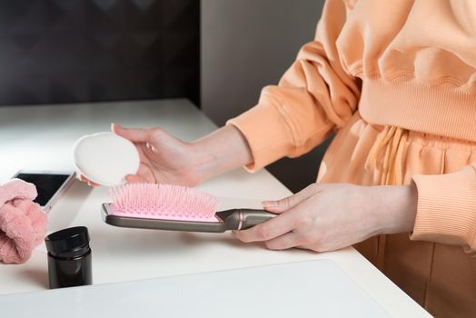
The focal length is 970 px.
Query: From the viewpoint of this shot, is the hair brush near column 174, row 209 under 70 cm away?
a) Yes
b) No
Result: b) No
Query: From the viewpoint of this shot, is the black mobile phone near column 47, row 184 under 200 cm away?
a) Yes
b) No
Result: a) Yes
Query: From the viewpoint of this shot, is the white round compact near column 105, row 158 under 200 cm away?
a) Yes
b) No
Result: a) Yes
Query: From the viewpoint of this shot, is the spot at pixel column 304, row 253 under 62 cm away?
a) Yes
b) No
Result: b) No
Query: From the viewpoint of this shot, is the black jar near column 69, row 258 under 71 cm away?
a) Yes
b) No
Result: b) No
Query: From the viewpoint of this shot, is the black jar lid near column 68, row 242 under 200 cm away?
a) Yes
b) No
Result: a) Yes
